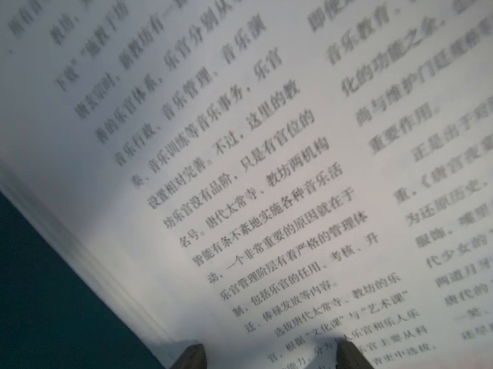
sideways offset the book page vs gripper
right 1.0 cm
From the camera's perspective on the wrist, up or down to point at the book page?
1) down
2) up
2) up
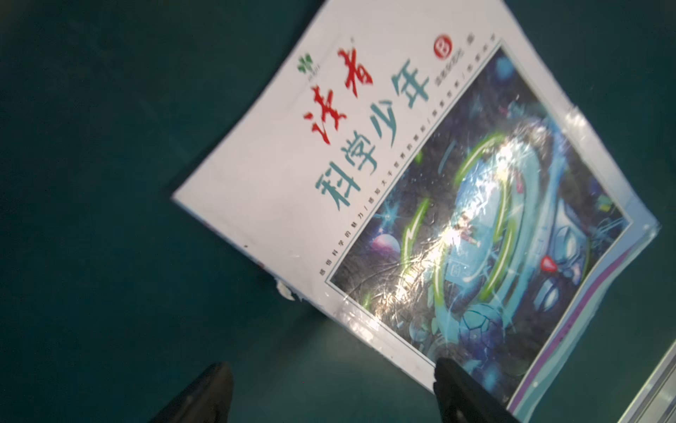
sideways offset the book seen at (414, 179) vs gripper
1) right 4.5 cm
2) left 4.5 cm
1) right 4.5 cm
From the camera's perspective on the wrist, up or down to point at the book seen at (414, 179)?
1) down
2) up
2) up
